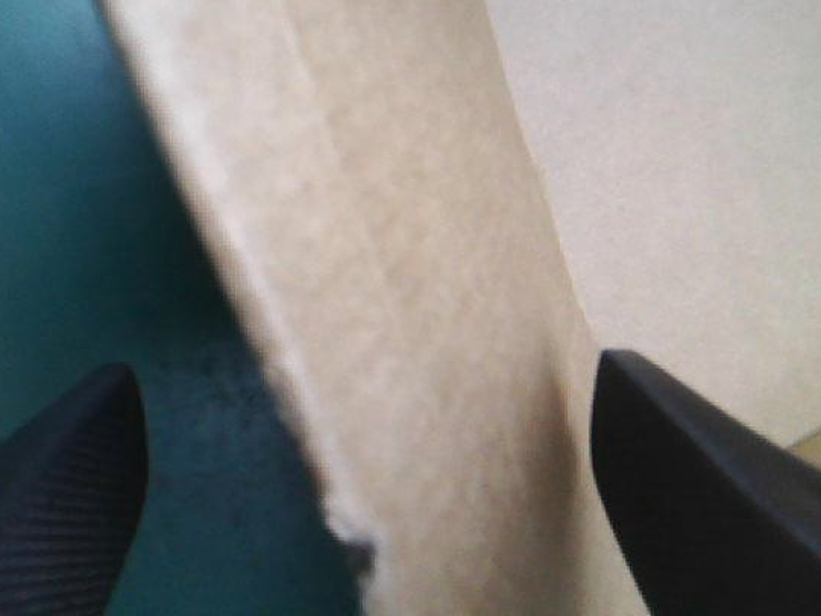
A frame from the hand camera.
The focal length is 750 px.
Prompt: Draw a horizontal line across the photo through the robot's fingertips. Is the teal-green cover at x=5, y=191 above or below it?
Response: Above.

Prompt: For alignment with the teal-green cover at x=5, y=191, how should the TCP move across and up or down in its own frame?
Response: Left 2.9 inches; up 0.8 inches.

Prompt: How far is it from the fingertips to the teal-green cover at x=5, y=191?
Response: 3.5 inches.

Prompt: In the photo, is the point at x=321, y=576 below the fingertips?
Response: Yes.

